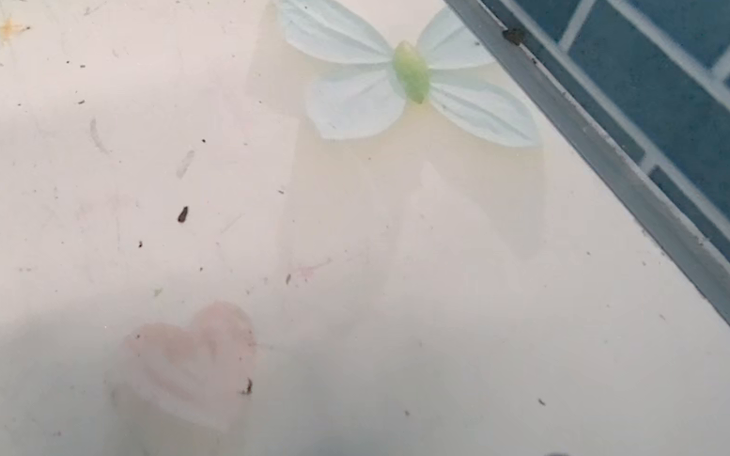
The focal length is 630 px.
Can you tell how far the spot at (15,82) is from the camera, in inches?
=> That's 8.2 in.
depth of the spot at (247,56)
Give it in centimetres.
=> Approximately 24.4 cm.
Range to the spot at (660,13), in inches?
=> Around 11.6 in.
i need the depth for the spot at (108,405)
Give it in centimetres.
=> Around 16.4 cm.
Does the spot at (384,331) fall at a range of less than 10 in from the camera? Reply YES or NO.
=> YES
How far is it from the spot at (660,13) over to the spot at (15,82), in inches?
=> Best guess: 10.4 in.
